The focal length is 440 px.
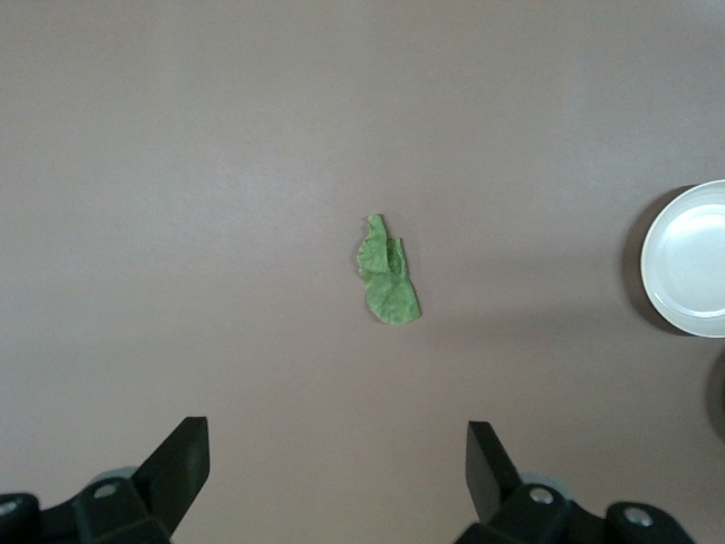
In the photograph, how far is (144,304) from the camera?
0.614 m

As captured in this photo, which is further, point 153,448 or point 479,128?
point 153,448

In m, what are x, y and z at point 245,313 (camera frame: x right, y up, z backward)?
(-0.167, -0.051, -0.608)

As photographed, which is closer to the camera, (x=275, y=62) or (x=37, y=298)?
(x=275, y=62)

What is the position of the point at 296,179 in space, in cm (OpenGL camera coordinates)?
(-9.3, 12.9, -58.4)

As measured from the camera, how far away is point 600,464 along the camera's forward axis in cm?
60.7

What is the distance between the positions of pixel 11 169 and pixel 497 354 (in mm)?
714

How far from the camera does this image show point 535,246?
578 millimetres

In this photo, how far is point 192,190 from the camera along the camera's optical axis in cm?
59.2

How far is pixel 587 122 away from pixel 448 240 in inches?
9.08

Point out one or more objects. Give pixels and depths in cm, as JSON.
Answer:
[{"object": "lettuce", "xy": [387, 270], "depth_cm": 57.6}]

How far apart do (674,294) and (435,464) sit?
39.0 centimetres

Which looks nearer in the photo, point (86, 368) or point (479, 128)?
point (479, 128)

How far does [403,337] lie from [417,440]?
15.0 centimetres

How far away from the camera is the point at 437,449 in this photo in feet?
2.024

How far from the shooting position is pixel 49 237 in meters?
0.609

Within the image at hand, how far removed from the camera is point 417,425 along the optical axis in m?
0.615

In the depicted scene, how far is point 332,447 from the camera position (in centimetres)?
62.5
